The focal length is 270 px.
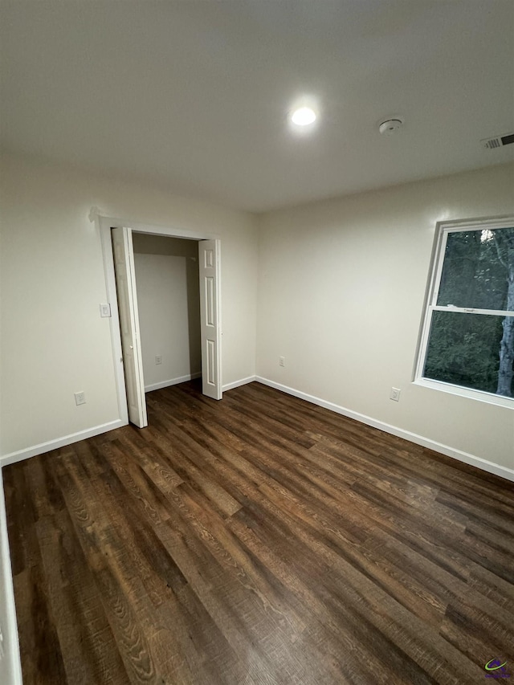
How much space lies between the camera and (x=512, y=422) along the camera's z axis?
2.11m

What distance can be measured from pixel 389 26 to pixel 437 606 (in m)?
2.50

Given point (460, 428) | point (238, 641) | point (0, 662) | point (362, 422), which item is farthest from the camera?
point (362, 422)

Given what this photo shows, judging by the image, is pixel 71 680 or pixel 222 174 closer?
pixel 71 680

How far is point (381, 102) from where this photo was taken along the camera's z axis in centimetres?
131

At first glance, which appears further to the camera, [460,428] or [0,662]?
[460,428]

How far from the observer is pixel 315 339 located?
11.0 feet

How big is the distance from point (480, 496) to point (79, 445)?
135 inches

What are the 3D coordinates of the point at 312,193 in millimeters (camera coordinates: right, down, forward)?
(582, -1548, 2764)

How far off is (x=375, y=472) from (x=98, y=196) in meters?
3.43

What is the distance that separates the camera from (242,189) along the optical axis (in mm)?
2668

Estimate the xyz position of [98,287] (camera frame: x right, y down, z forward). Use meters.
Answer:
(-1.50, -0.52, 2.50)

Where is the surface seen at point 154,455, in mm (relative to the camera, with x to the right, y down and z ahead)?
(-930, 1028, 2408)

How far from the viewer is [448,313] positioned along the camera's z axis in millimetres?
2408

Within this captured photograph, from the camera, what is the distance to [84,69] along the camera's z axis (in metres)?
1.14

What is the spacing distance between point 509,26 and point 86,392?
134 inches

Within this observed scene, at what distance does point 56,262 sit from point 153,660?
264 cm

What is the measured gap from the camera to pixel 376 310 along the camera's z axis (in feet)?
9.03

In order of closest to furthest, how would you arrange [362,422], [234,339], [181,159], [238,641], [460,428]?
[238,641], [181,159], [460,428], [362,422], [234,339]

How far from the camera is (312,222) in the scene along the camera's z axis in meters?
3.15

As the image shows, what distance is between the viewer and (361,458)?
242cm

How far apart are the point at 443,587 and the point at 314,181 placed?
2.97 m
